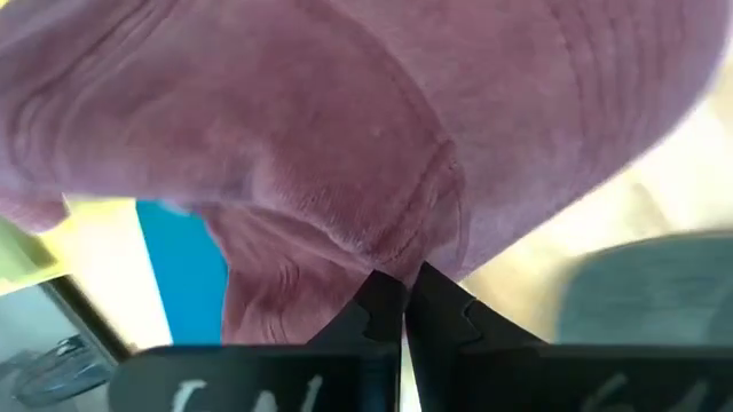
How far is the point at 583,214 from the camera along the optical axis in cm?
25.1

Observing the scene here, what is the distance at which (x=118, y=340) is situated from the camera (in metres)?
0.43

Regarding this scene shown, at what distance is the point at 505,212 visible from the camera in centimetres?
12.3

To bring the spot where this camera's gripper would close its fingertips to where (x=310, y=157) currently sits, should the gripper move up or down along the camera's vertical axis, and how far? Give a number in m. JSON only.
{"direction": "up", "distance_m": 0.034}

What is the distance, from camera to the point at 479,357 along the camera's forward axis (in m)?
0.05

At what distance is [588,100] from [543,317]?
20.7 centimetres

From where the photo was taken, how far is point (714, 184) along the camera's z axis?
0.741ft

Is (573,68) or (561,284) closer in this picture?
(573,68)

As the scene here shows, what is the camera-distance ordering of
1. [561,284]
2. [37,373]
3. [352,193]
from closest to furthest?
[352,193]
[561,284]
[37,373]

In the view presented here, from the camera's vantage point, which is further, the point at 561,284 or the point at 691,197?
the point at 561,284

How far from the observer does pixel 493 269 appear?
28.1cm

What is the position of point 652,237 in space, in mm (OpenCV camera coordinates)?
(187, 18, 243)

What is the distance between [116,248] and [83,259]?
0.06m

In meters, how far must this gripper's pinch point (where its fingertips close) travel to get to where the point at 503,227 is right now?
0.04

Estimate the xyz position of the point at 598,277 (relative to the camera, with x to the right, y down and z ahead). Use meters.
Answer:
(0.155, 0.046, 0.250)

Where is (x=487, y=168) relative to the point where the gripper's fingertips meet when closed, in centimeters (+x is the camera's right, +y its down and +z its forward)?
(2.7, -3.2, 0.7)

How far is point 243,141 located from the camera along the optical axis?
110 millimetres

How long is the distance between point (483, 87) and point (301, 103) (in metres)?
0.06

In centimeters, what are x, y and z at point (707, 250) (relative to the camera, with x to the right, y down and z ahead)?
(20.5, 2.5, 22.3)

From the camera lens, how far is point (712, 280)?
0.21 m

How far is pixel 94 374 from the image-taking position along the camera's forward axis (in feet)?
3.88

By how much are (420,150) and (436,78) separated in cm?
2.3

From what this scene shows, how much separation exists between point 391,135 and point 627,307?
0.703ft

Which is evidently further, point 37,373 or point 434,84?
point 37,373

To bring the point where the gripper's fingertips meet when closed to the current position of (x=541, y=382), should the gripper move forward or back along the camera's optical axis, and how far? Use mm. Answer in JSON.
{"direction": "back", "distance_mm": 72}

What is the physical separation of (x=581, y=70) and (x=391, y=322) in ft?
0.34

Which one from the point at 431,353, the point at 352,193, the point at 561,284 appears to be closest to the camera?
the point at 431,353
